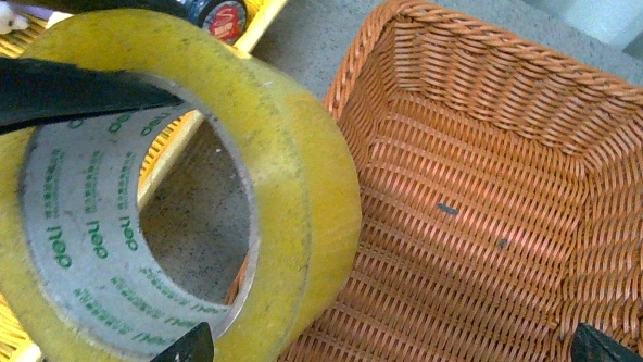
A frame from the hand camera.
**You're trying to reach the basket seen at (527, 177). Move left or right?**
right

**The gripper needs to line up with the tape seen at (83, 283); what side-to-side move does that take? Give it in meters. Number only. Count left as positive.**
0.10

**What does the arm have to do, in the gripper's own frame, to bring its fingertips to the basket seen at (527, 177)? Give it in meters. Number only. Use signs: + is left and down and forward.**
-0.13, 0.06, 0.23

